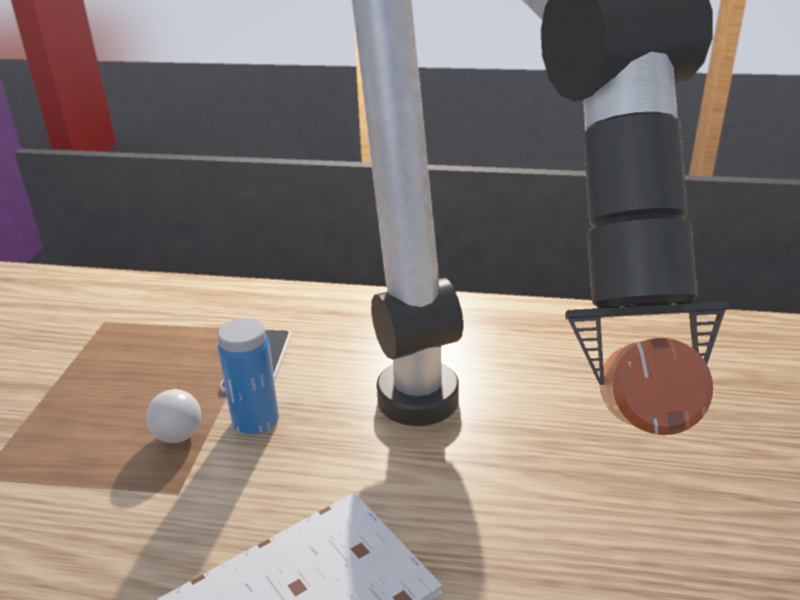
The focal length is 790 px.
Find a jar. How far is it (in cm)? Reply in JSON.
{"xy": [657, 386], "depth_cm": 50.7}
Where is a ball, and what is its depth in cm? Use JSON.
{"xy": [173, 416], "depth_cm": 96.0}
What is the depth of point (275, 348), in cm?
115.6
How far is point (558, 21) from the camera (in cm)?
57.7
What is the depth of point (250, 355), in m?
0.941
